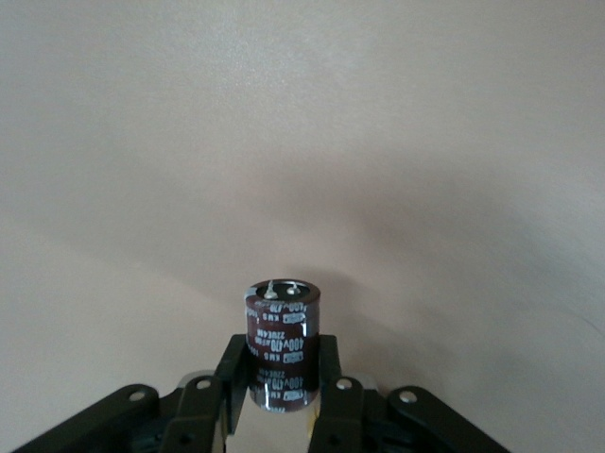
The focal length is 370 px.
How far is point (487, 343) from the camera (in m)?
0.19
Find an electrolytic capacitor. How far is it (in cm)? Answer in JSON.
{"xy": [280, 339], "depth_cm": 13.7}
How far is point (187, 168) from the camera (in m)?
0.20
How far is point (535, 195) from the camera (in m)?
0.17
